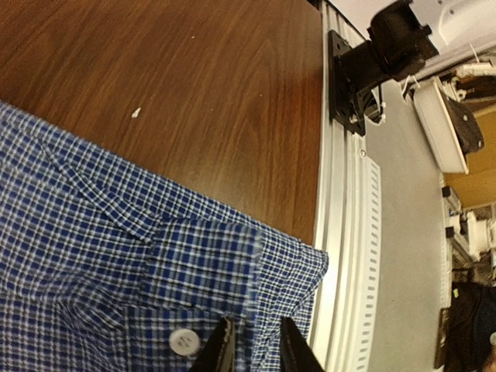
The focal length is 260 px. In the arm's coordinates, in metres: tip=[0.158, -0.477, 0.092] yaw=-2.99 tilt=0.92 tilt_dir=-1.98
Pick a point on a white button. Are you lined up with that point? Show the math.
White button: at (184, 341)
Going straight down, the gripper lands at: (217, 317)
Gap right in the image ~ -0.017 m
Gap up in the image ~ -0.013 m
Image right, in the arm's axes = (cos(yaw), sin(yaw)) = (cos(-2.99), sin(-2.99)) = (-0.989, -0.151)
Image up, in the arm's axes = (-sin(yaw), cos(yaw)) = (0.151, -0.989)
Move = gap right * image right + gap up * image up = -0.017 * (-0.989, -0.151) + (-0.013) * (0.151, -0.989) = (0.015, 0.015) m
Goal = tip + move = (0.158, -0.477) + (0.015, 0.015) = (0.173, -0.462) m
Distance to move = sqrt(0.015**2 + 0.015**2) = 0.021 m
Lined up (within 0.02 m)? 0.021 >= 0.02, so no
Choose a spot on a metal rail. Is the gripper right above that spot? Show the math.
Metal rail: at (349, 233)
Going straight down, the gripper lands at: (217, 317)
Gap right in the image ~ 0.181 m
Gap up in the image ~ 0.064 m
Image right, in the arm's axes = (cos(yaw), sin(yaw)) = (cos(-2.99), sin(-2.99)) = (-0.989, -0.151)
Image up, in the arm's axes = (-sin(yaw), cos(yaw)) = (0.151, -0.989)
Move = gap right * image right + gap up * image up = 0.181 * (-0.989, -0.151) + 0.064 * (0.151, -0.989) = (-0.169, -0.091) m
Goal = tip + move = (0.158, -0.477) + (-0.169, -0.091) = (-0.011, -0.568) m
Distance to move = sqrt((-0.169)**2 + (-0.091)**2) = 0.192 m
Lined up (within 0.02 m)? 0.192 >= 0.02, so no
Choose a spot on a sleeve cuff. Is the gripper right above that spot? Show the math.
Sleeve cuff: at (233, 264)
Going straight down, the gripper lands at: (217, 317)
Gap right in the image ~ 0.006 m
Gap up in the image ~ 0.027 m
Image right, in the arm's axes = (cos(yaw), sin(yaw)) = (cos(-2.99), sin(-2.99)) = (-0.989, -0.151)
Image up, in the arm's axes = (-sin(yaw), cos(yaw)) = (0.151, -0.989)
Move = gap right * image right + gap up * image up = 0.006 * (-0.989, -0.151) + 0.027 * (0.151, -0.989) = (-0.002, -0.028) m
Goal = tip + move = (0.158, -0.477) + (-0.002, -0.028) = (0.156, -0.505) m
Distance to move = sqrt((-0.002)**2 + (-0.028)**2) = 0.028 m
Lined up (within 0.02 m)? 0.028 >= 0.02, so no
